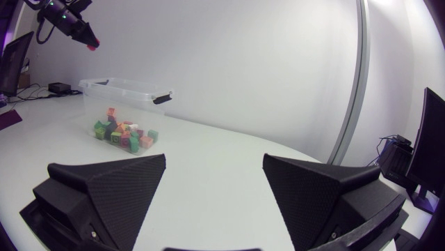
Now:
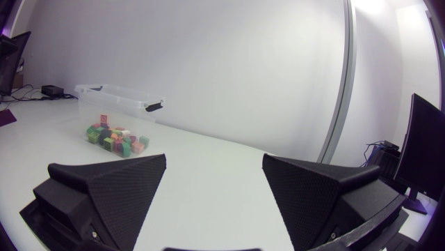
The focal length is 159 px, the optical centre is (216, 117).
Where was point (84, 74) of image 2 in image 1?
[91, 69]
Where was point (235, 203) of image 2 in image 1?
[248, 200]
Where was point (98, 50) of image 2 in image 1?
[104, 45]
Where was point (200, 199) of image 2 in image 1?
[212, 197]
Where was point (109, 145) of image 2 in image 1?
[117, 139]
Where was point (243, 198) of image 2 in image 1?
[257, 194]
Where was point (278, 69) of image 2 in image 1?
[291, 58]
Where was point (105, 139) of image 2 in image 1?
[112, 134]
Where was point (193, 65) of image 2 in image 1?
[203, 56]
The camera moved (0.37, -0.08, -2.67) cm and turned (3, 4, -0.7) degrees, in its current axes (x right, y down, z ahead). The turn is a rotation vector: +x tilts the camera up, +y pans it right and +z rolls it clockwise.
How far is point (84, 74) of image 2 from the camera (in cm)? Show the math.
Match in image 1: (91, 69)
Lens distortion: too large to triangulate
Estimated depth ≈ 75.8 cm
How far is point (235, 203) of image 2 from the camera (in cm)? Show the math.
Match in image 1: (248, 200)
Lens distortion: too large to triangulate
Estimated depth ≈ 34.5 cm
